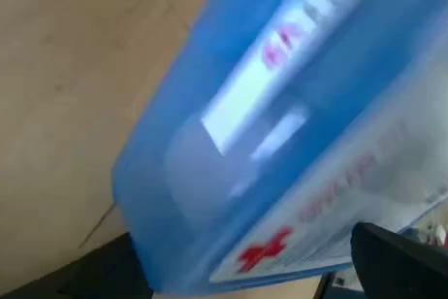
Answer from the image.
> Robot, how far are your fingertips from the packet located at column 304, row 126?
56 mm
